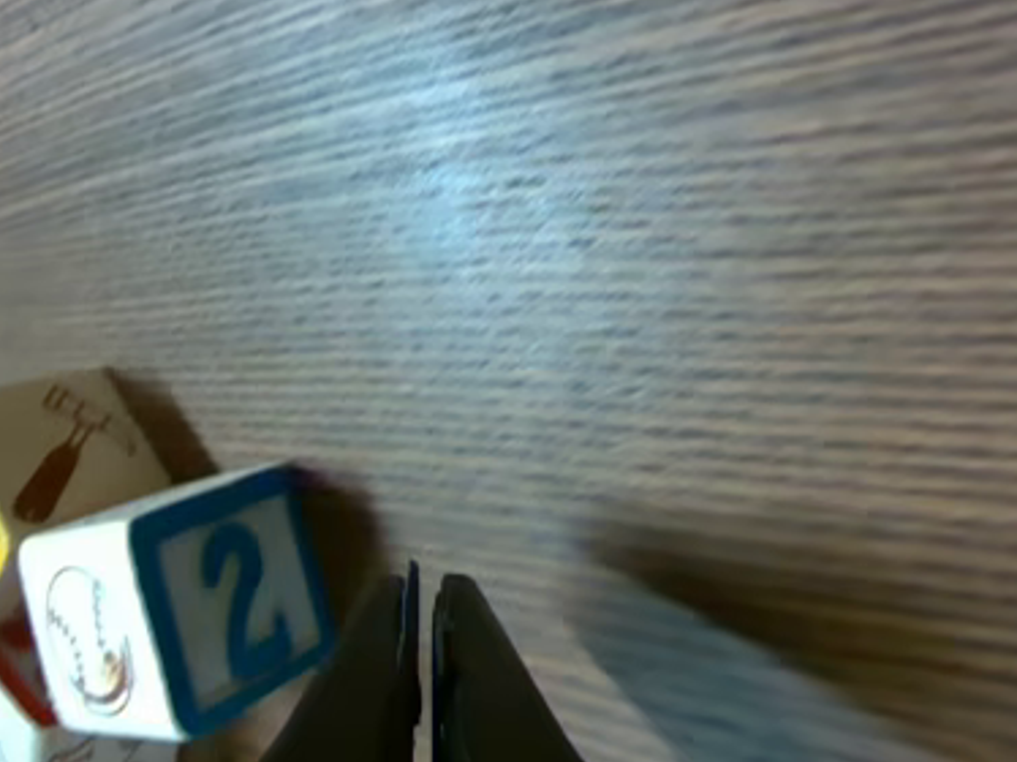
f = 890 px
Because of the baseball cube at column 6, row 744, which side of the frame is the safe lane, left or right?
right

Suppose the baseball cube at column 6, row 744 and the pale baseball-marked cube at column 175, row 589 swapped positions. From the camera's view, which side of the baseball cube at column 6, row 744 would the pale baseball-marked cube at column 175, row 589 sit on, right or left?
left

